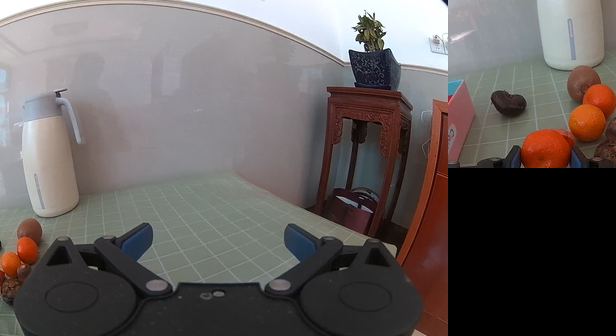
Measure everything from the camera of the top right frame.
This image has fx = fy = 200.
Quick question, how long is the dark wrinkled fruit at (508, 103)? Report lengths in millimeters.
48 mm

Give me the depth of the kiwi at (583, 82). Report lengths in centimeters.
24.4 cm

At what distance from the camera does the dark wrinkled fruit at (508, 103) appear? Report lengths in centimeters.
25.1 cm

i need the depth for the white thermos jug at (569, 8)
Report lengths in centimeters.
31.0 cm

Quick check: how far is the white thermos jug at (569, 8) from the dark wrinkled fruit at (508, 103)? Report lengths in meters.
0.195 m

